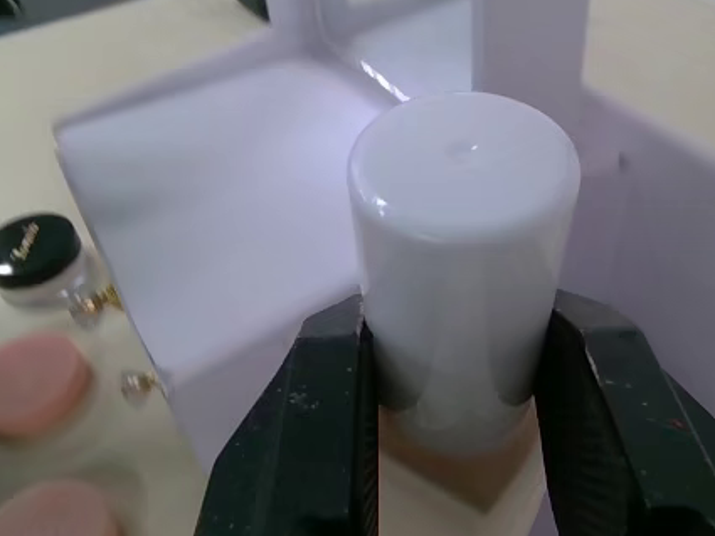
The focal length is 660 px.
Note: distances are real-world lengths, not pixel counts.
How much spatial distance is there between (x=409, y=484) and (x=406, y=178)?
0.148 feet

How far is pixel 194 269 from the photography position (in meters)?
0.221

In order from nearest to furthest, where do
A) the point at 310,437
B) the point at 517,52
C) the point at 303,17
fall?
the point at 310,437
the point at 517,52
the point at 303,17

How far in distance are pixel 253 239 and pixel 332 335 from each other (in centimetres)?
15.1

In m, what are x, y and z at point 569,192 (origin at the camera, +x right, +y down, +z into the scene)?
(0.024, -0.008, 0.072)

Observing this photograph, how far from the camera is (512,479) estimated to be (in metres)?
0.094

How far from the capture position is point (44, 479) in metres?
0.304

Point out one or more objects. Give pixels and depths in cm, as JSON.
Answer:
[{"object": "tall bottle", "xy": [460, 310], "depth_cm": 7.4}]

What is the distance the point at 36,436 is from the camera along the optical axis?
0.316 metres

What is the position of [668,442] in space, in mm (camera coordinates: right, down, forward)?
(30, 17, 61)

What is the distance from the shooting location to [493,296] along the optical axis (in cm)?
7.3

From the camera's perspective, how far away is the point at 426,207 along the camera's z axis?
0.232ft

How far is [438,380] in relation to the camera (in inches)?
3.18

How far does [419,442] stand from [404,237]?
3.4 centimetres

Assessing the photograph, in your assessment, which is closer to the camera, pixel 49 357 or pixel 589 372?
pixel 589 372

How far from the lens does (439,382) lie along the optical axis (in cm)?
8.1

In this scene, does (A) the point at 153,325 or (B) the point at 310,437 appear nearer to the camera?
(B) the point at 310,437

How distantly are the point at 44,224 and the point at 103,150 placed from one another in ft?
0.475
